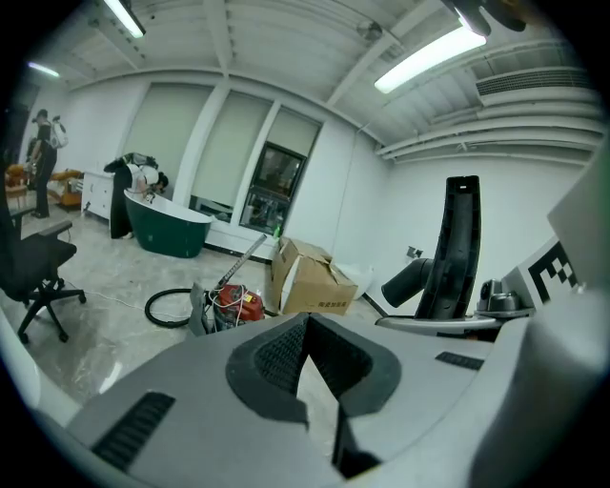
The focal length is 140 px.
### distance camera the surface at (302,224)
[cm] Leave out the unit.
230

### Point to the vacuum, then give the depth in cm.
(238,304), 72 centimeters

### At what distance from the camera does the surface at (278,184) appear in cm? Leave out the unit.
231

